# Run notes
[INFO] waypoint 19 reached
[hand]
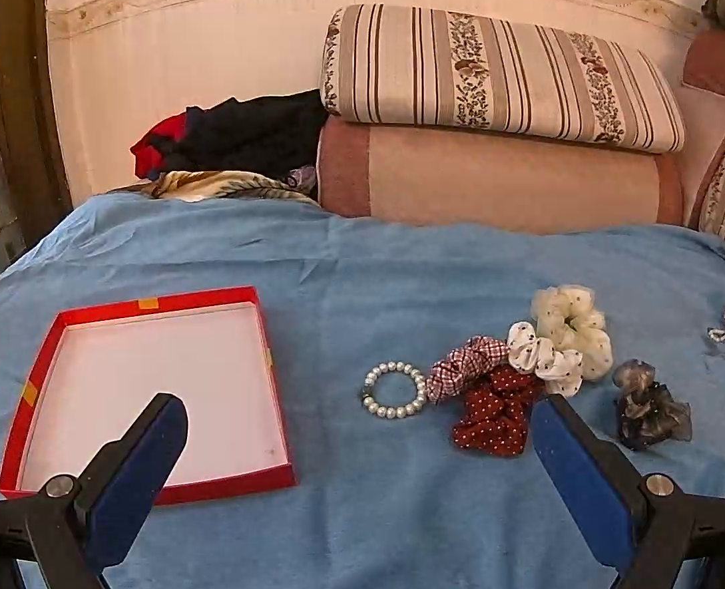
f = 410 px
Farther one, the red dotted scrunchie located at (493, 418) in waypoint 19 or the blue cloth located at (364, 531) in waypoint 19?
The farther one is the red dotted scrunchie.
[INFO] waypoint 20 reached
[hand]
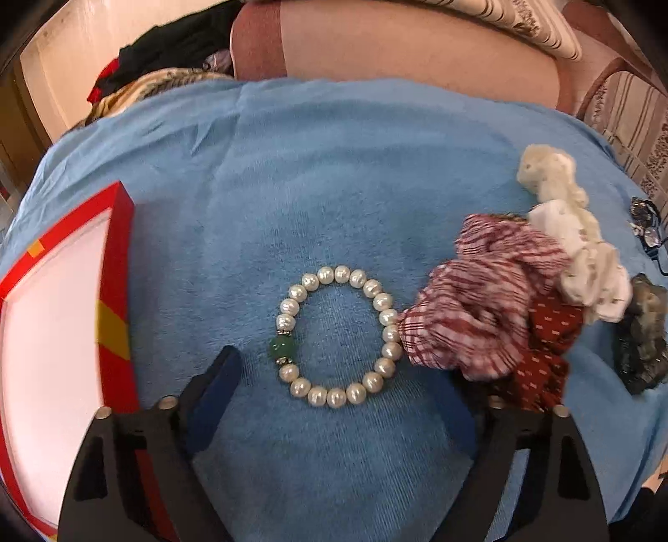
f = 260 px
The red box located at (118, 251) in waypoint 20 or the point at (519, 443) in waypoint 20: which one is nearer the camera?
The point at (519, 443) in waypoint 20, by the look of it.
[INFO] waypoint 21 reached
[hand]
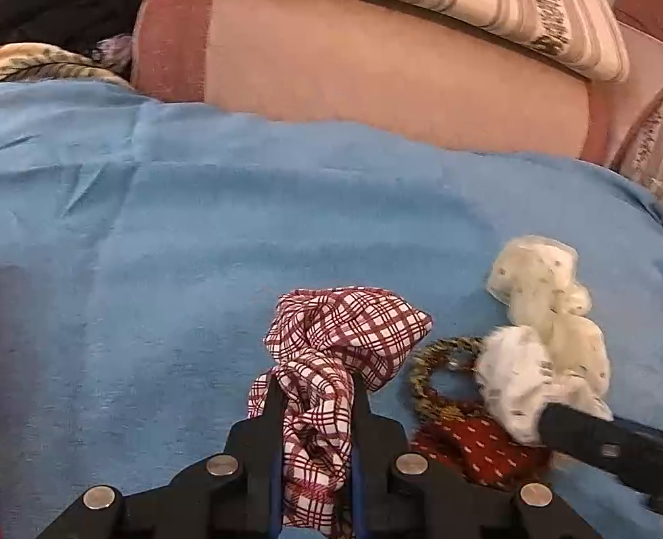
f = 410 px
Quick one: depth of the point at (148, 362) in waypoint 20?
Roughly 10.9 cm from the viewpoint.
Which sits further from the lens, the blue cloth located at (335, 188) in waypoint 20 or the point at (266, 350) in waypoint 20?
That would be the blue cloth located at (335, 188) in waypoint 20.
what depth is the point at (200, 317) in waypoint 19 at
That's 45.7 cm.
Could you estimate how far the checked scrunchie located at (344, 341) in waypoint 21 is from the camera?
Roughly 12.1 cm.
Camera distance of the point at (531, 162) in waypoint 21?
Roughly 55.7 cm from the viewpoint.
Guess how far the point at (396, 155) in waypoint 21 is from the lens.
Somewhere near 43.5 cm.
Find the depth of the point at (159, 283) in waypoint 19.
About 52.8 cm from the camera.
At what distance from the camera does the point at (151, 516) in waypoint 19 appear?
Somewhere near 24.9 cm.
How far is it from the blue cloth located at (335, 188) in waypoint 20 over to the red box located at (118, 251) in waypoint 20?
approx 15.6 cm
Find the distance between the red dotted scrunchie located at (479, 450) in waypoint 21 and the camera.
Roughly 14.8 cm.
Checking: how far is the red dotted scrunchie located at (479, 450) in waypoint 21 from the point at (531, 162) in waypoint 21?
It comes to 53.6 cm.
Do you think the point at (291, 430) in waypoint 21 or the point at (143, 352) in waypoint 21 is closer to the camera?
The closer one is the point at (291, 430) in waypoint 21.
